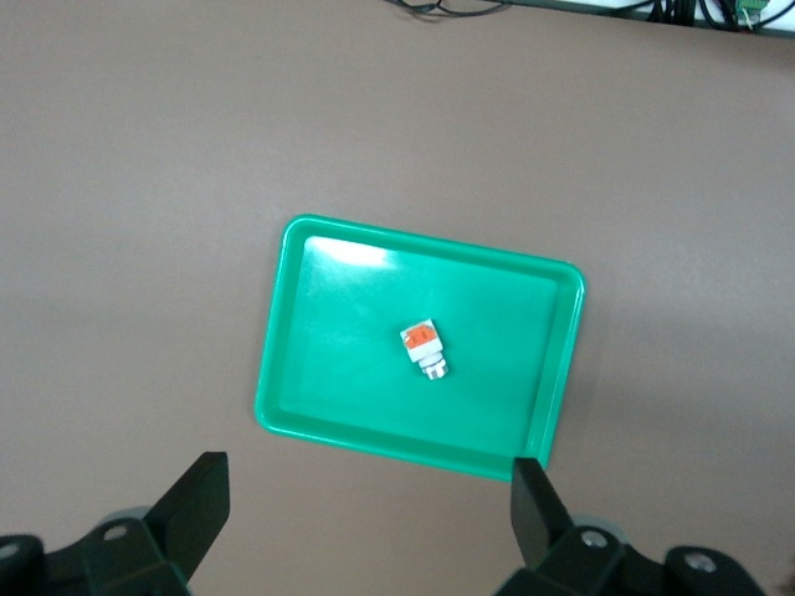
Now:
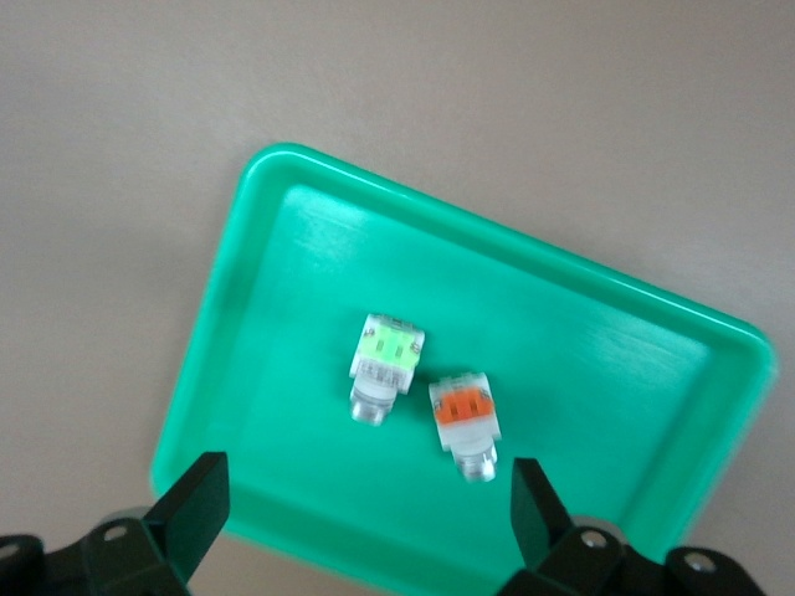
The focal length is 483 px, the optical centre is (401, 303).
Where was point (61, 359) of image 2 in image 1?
[194, 357]
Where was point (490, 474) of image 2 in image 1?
[441, 373]
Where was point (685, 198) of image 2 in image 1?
[519, 203]
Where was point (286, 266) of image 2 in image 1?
[312, 280]
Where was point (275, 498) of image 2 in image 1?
[326, 419]
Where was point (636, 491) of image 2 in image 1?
[537, 375]
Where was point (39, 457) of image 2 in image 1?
[187, 419]
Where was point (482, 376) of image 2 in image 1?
[429, 320]
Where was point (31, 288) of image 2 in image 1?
[175, 319]
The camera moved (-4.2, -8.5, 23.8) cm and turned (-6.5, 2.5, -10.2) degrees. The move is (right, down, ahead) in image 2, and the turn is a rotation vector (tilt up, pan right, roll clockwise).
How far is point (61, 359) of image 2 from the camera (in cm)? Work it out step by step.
Match in image 1: (194, 357)
Lens distortion: small
Corrected for the turn = (194, 357) rotated by (6.5, -2.5, 10.2) degrees = (168, 263)
Parallax in x = 168 − 61 = 107 px
Pixels from centre = 168 − 401 = -233 px
Depth = (focal length × move right − pixels from centre × move ahead) / parallax = (483 × (-4.2) − (-233) × 23.8) / 107 = (-2028.6 − (-5545.4)) / 107 = 3516.8 / 107 = 32.9 cm
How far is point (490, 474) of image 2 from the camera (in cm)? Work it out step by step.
Match in image 1: (441, 373)
Lens distortion: small
Corrected for the turn = (441, 373) rotated by (6.5, -2.5, 10.2) degrees = (412, 322)
Parallax in y = 322 − 474 = -152 px
Pixels from centre = 322 − 303 = 19 px
Depth = (focal length × move down − pixels from centre × move ahead) / parallax = (483 × (-8.5) − 19 × 23.8) / (-152) = (-4105.5 − 452.2) / (-152) = -4557.7 / (-152) = 30.0 cm
